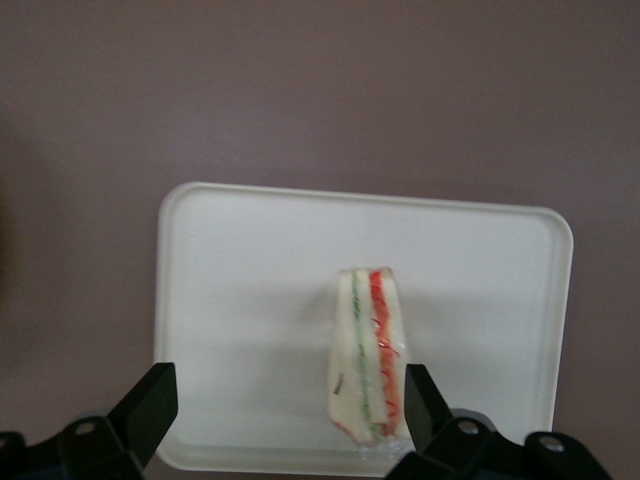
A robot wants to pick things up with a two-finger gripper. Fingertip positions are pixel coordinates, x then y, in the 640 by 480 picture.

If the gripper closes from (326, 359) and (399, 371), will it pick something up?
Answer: Yes

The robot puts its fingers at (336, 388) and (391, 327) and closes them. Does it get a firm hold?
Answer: No

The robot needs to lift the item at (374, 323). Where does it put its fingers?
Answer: [[322, 352], [412, 353]]

